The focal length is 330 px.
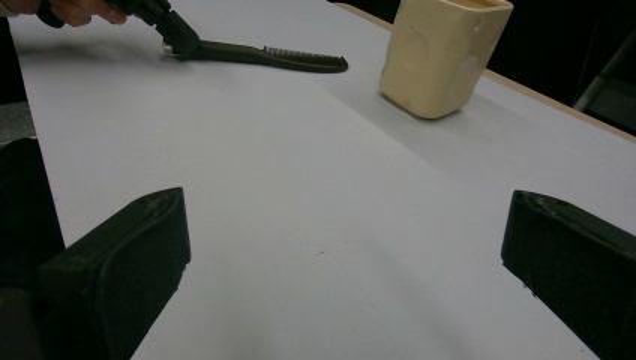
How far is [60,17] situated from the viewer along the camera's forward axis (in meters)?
0.32

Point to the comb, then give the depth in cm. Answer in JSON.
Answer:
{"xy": [272, 56], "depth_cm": 38.5}

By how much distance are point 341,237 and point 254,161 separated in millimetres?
94

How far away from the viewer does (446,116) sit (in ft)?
1.14

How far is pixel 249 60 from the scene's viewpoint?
384 mm

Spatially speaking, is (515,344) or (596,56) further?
(596,56)

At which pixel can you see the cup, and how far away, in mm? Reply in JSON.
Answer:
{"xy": [441, 56], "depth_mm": 287}

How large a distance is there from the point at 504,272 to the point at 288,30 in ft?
1.44

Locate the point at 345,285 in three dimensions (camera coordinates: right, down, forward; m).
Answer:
(0.016, 0.059, 0.180)

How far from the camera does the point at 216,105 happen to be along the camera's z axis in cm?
30.7

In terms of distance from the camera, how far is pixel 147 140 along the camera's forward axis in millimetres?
255

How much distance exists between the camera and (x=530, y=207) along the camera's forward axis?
7.9cm

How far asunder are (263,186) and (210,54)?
0.742 feet

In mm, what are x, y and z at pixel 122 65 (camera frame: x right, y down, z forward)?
(-209, -122, 346)

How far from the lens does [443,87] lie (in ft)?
1.01

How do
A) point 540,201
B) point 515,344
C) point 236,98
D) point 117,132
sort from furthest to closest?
point 236,98 → point 117,132 → point 515,344 → point 540,201

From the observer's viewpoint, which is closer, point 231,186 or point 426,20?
point 231,186

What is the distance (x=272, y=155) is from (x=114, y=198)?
11.2cm

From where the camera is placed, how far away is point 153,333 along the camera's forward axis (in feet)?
0.48
